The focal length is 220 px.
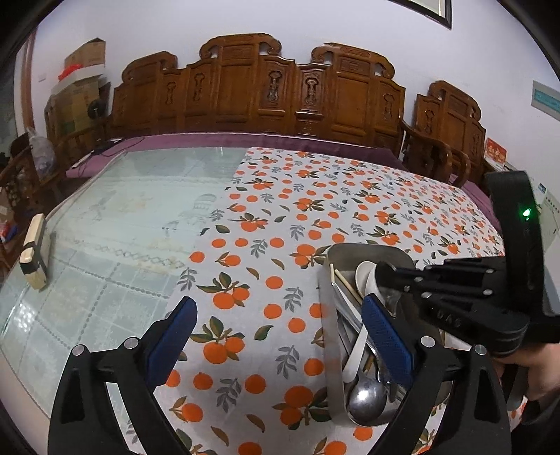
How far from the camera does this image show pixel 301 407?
16.1 cm

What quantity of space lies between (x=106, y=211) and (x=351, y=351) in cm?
53.5

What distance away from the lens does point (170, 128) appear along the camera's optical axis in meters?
1.189

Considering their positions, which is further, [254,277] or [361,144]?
[361,144]

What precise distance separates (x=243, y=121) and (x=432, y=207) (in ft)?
3.688

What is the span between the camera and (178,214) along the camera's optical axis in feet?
1.236

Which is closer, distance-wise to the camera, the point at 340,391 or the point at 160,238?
the point at 340,391

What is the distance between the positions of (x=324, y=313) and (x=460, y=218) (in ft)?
1.782

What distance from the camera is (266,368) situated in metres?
0.193

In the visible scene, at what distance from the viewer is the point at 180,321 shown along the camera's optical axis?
3.63 inches

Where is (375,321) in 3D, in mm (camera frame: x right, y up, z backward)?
(49, -42, -96)

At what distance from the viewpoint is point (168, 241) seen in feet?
1.054

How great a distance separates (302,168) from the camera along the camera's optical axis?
0.546m

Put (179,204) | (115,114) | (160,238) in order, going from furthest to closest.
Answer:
(115,114)
(179,204)
(160,238)

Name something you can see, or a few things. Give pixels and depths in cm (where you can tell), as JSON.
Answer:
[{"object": "steel spoon", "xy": [368, 397], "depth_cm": 16.5}, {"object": "white spoon handle", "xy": [357, 350], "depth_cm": 20.0}, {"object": "tray", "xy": [331, 350], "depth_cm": 18.5}, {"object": "cream box", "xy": [35, 252]}, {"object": "cloth", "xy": [266, 224], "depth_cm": 36.0}]

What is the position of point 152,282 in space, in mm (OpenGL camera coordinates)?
(-179, -63, -261)

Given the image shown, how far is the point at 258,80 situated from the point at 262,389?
1.394 metres

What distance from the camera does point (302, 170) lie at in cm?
53.4
